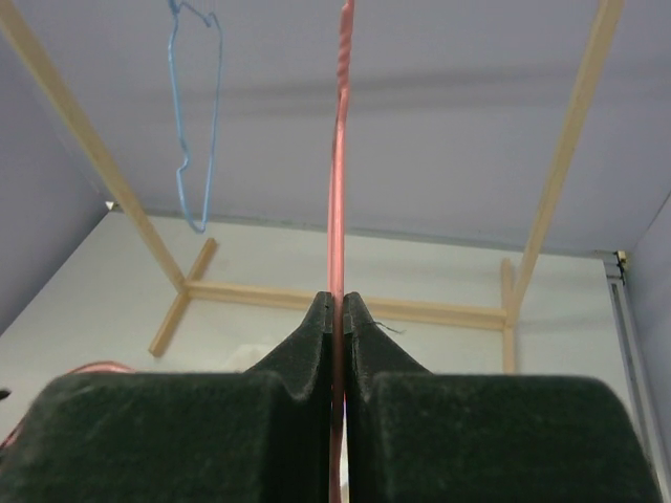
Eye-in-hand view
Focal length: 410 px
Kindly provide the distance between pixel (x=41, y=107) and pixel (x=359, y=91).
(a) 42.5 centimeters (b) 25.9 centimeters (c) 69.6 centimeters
c
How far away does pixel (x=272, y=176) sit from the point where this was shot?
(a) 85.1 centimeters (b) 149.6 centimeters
a
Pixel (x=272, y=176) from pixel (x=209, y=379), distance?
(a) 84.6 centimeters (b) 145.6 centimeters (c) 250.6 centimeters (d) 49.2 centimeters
a
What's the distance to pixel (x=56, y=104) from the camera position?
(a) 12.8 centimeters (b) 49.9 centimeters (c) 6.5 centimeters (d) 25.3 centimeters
b
